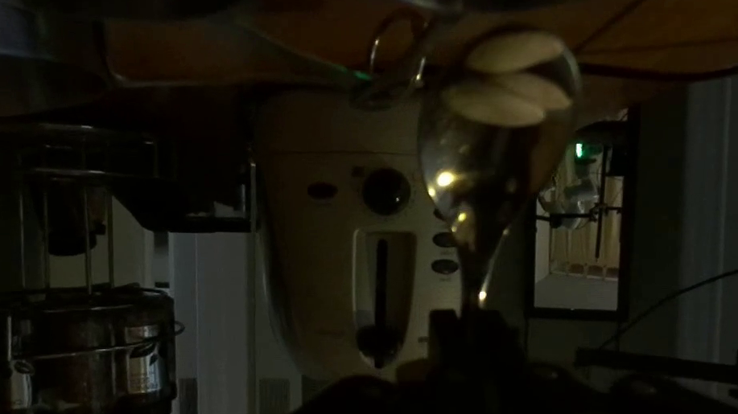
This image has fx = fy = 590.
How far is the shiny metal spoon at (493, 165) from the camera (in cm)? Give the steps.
Physical size ≈ 3.2 cm
Edges: (419, 125), (540, 190)
Size in pixels = √((540 - 419)² + (190 - 125)²) = 137 px
Depth = focal length × physical size / size in pixels = 590 × 3.2 / 137 = 13.8 cm
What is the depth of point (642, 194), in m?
2.259
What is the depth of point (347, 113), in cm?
31.1
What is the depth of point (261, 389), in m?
1.778
